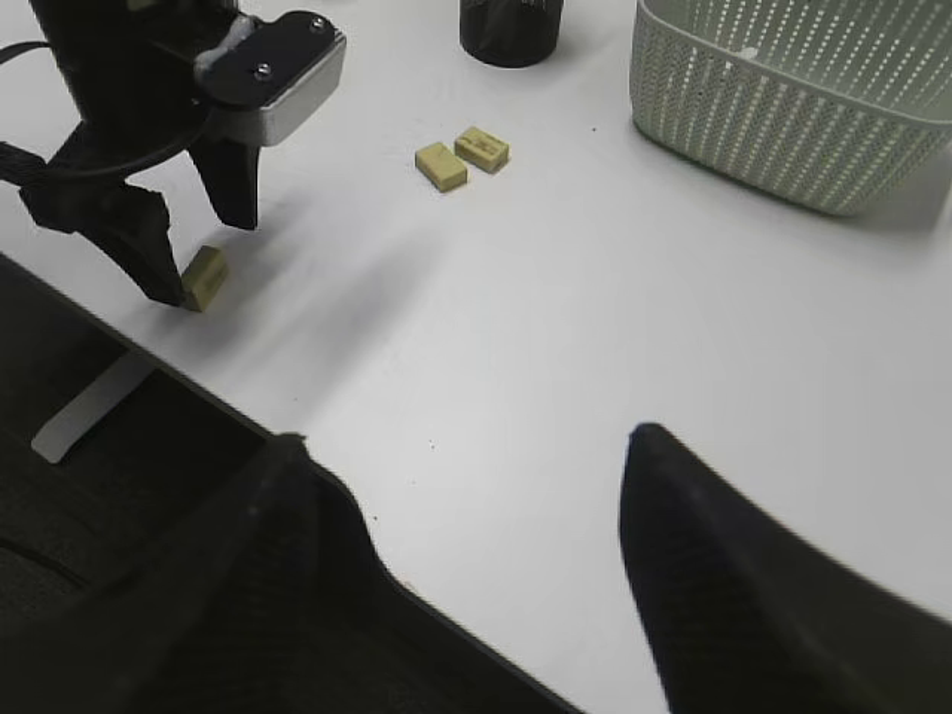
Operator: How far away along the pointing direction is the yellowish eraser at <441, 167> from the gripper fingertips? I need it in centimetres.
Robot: 37.4 cm.
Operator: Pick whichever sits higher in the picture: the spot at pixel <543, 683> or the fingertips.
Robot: The fingertips.
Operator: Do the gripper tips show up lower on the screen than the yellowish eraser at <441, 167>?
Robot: Yes.
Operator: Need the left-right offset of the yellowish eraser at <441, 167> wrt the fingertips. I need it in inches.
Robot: 0.5 in left.
